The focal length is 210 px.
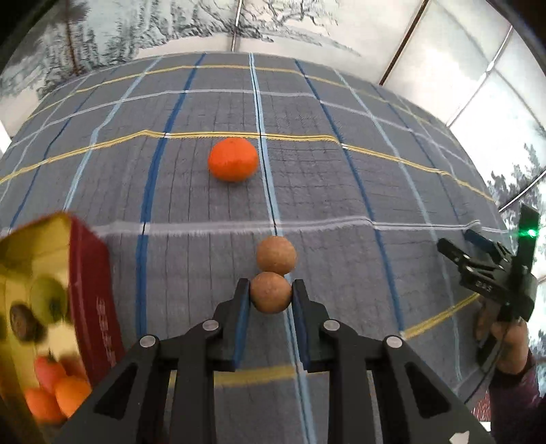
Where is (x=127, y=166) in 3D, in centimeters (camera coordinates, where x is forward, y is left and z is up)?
(16.0, 13.8, 6.3)

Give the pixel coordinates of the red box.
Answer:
(92, 290)

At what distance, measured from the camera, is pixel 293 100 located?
0.26 meters

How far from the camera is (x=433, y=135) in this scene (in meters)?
0.36

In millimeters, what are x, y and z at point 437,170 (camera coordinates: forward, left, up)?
(281, -303, 112)

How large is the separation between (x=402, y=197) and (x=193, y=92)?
30.9 centimetres

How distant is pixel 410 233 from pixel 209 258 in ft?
0.66

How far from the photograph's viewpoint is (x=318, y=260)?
0.16 meters

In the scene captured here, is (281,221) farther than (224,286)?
Yes

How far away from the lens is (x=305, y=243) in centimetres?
16.2

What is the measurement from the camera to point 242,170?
15.8 cm

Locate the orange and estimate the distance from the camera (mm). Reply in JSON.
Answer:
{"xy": [233, 159], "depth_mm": 150}

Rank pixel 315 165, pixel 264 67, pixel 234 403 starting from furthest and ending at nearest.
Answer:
pixel 264 67 → pixel 315 165 → pixel 234 403

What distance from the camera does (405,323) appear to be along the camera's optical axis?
0.15 m

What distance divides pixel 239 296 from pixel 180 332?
6.0 cm

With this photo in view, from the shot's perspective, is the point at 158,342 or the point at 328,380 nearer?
the point at 158,342

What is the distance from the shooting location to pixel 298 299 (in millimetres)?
94

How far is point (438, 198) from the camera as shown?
0.791 feet

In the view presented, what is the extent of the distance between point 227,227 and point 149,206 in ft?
0.22
